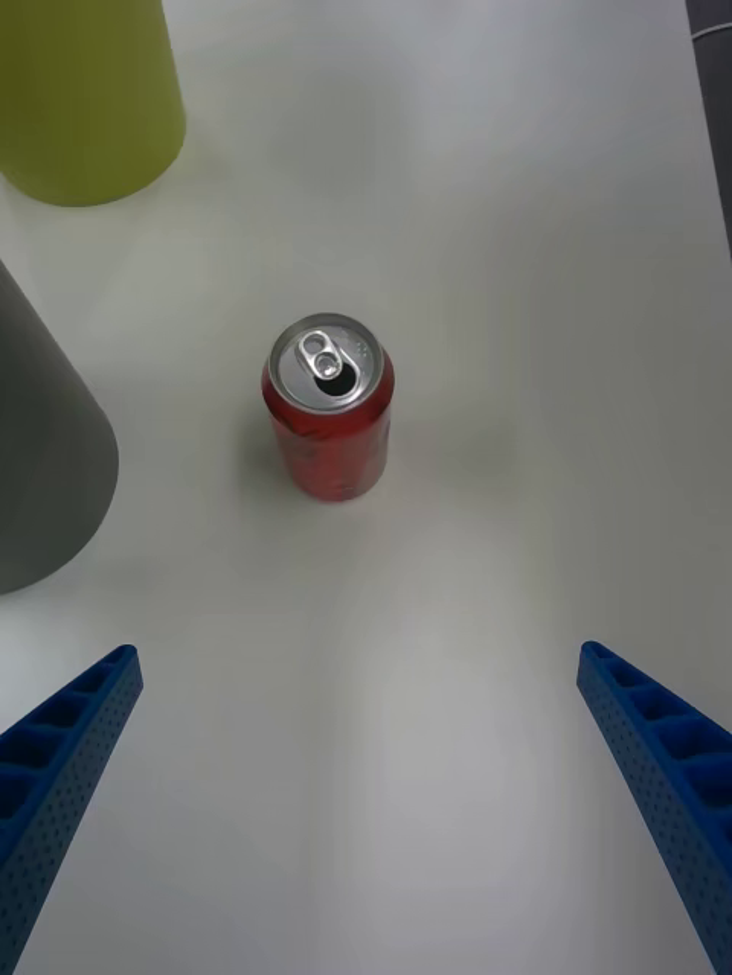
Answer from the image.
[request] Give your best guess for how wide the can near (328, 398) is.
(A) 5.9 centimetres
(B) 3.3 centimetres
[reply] A
